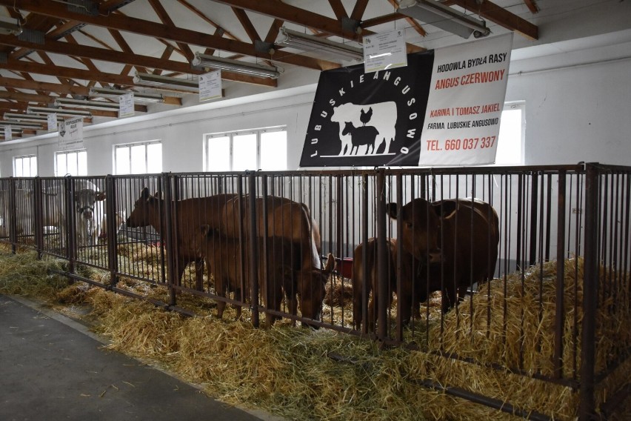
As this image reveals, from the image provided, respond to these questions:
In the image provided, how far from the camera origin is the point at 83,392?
350 centimetres

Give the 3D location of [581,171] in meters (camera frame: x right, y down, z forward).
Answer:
(1.41, -0.21, 2.53)

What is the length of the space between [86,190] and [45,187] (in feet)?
2.07

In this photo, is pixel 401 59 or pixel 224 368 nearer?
pixel 224 368

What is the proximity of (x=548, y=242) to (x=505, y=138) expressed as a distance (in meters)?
4.41

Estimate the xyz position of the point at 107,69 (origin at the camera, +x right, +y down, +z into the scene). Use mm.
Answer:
(-5112, -3472, 11758)

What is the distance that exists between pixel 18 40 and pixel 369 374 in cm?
720

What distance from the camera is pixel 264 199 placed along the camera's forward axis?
409cm

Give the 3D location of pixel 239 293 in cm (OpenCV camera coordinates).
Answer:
(-76, 83, 476)

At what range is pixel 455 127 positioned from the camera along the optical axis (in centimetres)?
665

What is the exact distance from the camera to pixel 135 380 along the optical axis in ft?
12.1

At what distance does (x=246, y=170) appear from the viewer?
427 cm

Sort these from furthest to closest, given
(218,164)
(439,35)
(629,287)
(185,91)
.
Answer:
(218,164), (185,91), (439,35), (629,287)

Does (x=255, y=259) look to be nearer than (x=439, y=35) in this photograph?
Yes

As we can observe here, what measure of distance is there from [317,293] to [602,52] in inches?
202

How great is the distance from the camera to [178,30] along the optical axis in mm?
6895

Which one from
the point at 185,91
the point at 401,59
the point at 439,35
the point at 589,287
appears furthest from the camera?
the point at 185,91

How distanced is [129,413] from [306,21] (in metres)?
4.89

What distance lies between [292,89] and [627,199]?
731 cm

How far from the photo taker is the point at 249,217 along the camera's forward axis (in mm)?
4301

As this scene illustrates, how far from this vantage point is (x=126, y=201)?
585 centimetres

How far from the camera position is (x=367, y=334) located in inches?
136

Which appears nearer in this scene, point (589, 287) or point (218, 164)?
point (589, 287)
